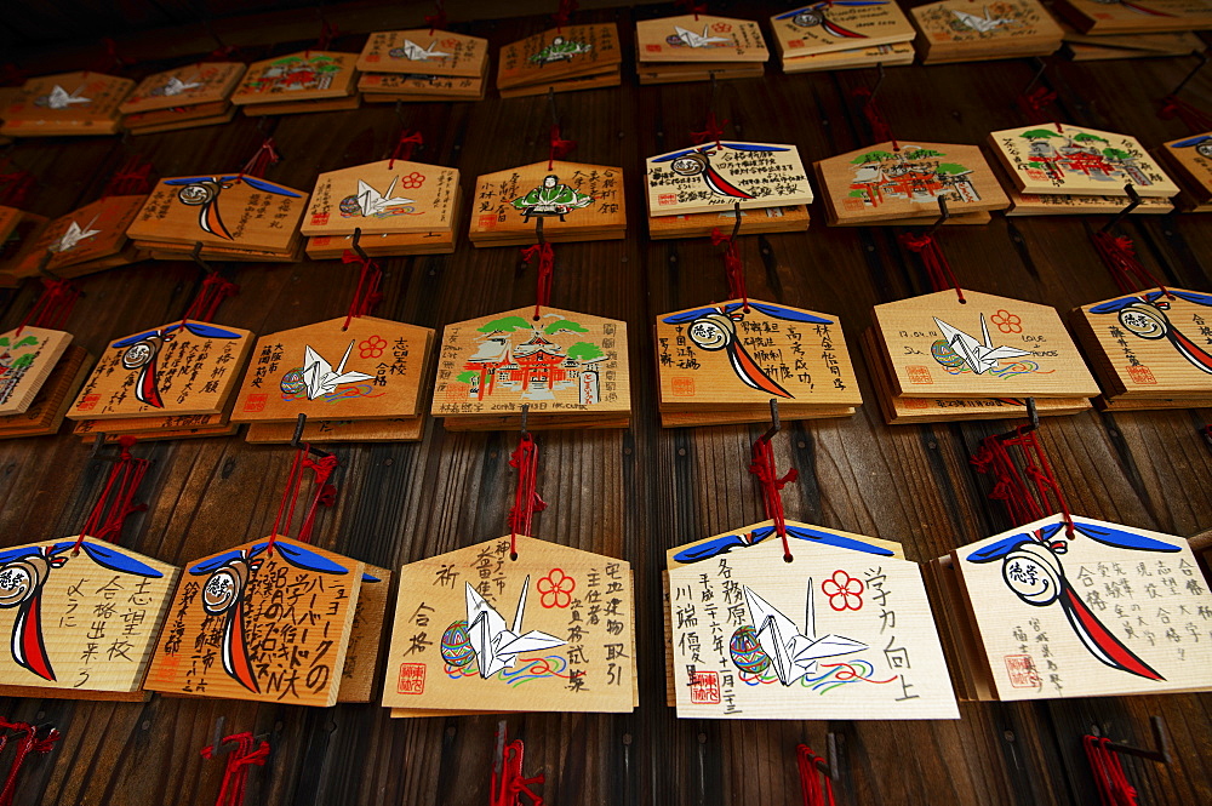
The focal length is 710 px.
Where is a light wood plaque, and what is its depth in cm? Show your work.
Pixel: (981, 348)
Opposite edges: (876, 333), (1085, 365)
Span in pixels = sqrt((1085 - 876)^2 + (365 - 333)^2) = 211 px
Physical span ≈ 12.8 cm
Depth = focal length * physical span / span in pixels = 710 * 12.8 / 211 = 43.1 cm
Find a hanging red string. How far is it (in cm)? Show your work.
Pixel: (772, 487)
Opposite edges: (761, 435), (788, 561)
Span in pixels = sqrt((788 - 761)^2 + (561 - 435)^2) = 129 px
Physical span ≈ 7.6 cm
Depth = focal length * physical span / span in pixels = 710 * 7.6 / 129 = 41.8 cm
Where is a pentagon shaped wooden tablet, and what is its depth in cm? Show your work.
Pixel: (798, 638)
Opposite edges: (669, 606), (941, 652)
Span in pixels = sqrt((941 - 669)^2 + (652 - 606)^2) = 276 px
Physical span ≈ 13.7 cm
Depth = focal length * physical span / span in pixels = 710 * 13.7 / 276 = 35.2 cm
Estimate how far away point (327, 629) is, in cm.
37.1
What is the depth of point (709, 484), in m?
0.432
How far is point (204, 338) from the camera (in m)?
0.490
